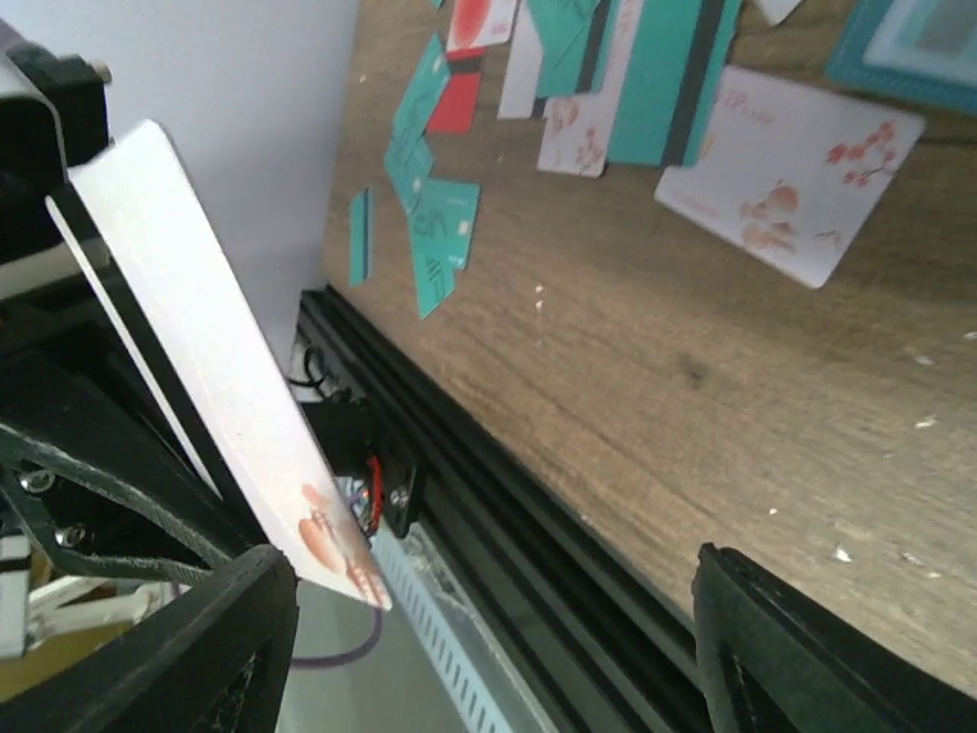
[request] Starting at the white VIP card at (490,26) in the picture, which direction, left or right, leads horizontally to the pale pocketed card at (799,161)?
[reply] right
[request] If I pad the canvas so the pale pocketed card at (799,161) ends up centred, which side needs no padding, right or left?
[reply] left
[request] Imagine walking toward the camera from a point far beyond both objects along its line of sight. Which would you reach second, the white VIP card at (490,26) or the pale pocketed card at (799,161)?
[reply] the pale pocketed card
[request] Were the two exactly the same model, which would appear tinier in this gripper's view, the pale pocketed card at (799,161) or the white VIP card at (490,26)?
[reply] the white VIP card
